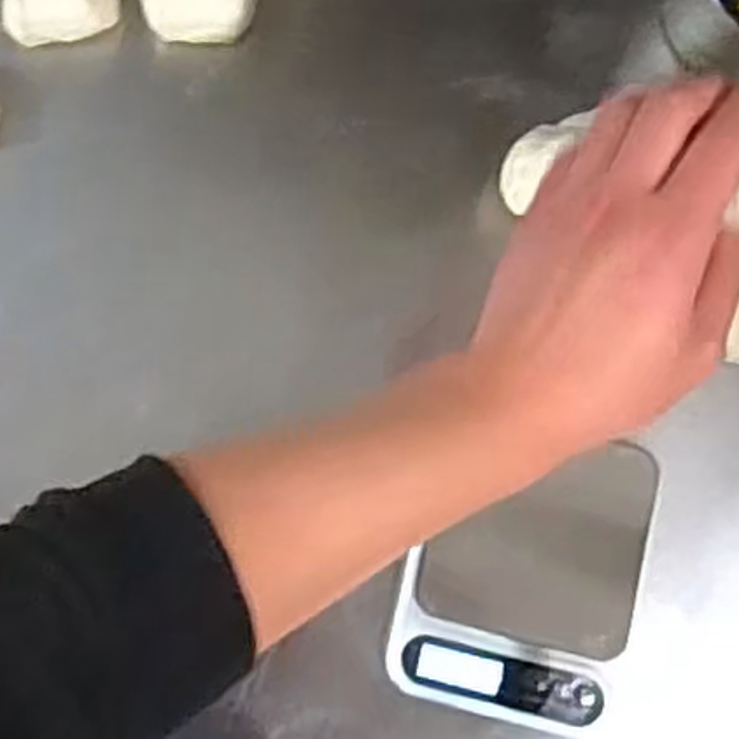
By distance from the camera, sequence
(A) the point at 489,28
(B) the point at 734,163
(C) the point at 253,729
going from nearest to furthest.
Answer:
(B) the point at 734,163, (C) the point at 253,729, (A) the point at 489,28

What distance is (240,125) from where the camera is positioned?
0.68m

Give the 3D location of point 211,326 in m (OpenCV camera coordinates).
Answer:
(-0.107, -0.030, 0.685)

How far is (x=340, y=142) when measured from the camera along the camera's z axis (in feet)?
2.25

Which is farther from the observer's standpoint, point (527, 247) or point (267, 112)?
point (267, 112)

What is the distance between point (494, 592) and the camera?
642mm

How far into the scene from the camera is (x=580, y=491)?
2.116ft

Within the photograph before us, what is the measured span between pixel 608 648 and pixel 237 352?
289 mm

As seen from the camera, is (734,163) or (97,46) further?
(97,46)

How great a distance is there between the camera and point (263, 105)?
0.69 meters

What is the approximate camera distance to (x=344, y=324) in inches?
27.08

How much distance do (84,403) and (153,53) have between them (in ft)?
0.80

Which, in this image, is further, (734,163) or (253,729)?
(253,729)

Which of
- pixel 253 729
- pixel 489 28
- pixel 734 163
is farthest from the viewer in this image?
pixel 489 28

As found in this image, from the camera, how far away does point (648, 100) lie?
41.3cm

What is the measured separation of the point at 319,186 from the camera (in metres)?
0.69

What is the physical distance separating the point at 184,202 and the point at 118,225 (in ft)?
0.15

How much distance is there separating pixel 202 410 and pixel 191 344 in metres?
0.04

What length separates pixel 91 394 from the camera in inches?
26.17

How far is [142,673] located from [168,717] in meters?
0.02

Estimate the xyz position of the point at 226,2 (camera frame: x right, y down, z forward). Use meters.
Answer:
(-0.095, -0.242, 0.657)

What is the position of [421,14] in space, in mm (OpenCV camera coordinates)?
(34, -245, 697)

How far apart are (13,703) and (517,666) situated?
398 millimetres
